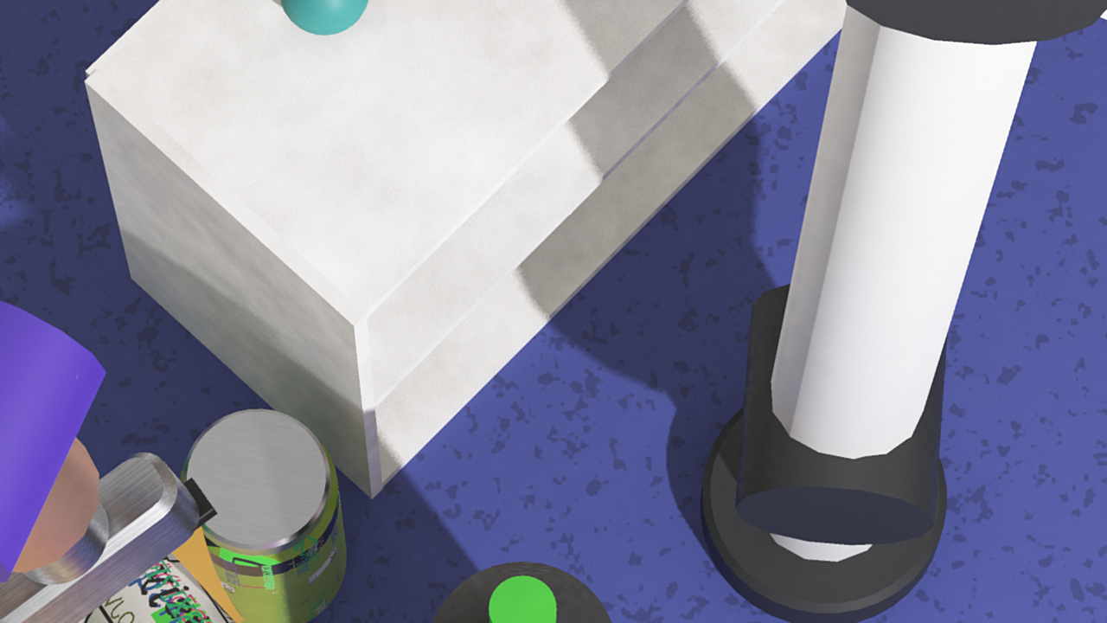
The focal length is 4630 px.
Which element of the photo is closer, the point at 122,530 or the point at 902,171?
the point at 902,171

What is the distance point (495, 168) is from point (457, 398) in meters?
0.274

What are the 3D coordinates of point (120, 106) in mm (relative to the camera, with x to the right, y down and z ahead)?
(-203, -96, 2176)

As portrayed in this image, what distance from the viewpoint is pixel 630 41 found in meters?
2.190

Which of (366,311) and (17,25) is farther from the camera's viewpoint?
(17,25)

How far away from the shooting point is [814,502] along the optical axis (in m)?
2.213

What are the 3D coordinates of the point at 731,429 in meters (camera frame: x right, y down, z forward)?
(0.091, 0.061, 2.384)

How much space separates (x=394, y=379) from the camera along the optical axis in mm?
2277

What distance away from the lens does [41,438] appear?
1.934 metres

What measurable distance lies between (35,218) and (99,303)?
0.059 meters

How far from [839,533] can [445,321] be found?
0.220 m

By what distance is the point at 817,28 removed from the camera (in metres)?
2.486

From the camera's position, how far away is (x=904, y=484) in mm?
2199

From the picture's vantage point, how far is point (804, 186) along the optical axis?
2.465 metres

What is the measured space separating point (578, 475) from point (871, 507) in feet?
0.799

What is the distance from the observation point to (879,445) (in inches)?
85.89

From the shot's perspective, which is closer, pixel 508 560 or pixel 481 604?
pixel 481 604
